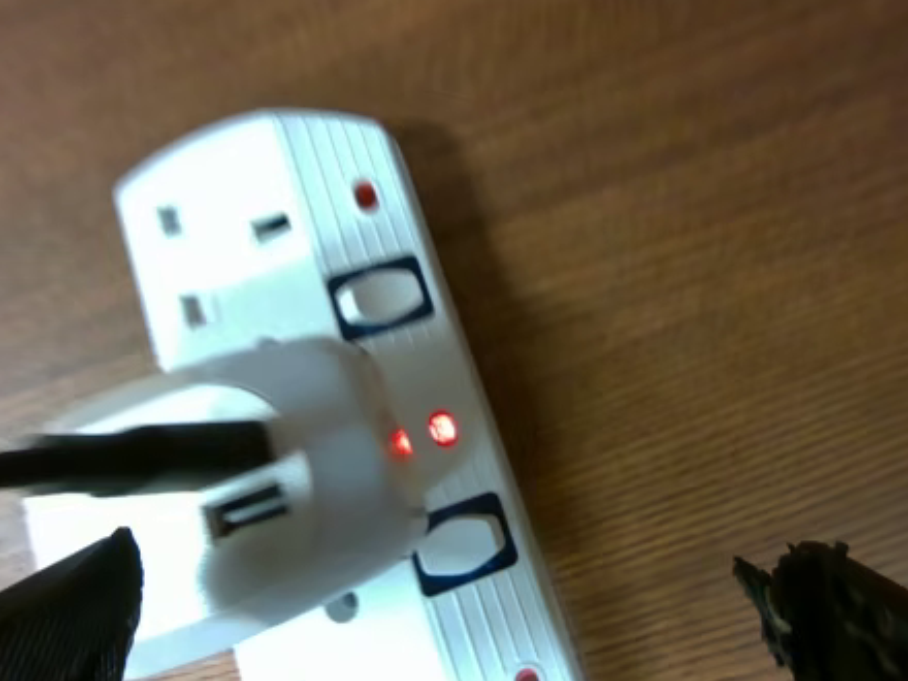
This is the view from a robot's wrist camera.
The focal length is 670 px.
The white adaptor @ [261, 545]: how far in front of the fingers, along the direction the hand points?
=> ~1.2 cm
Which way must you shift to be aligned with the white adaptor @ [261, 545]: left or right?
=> left
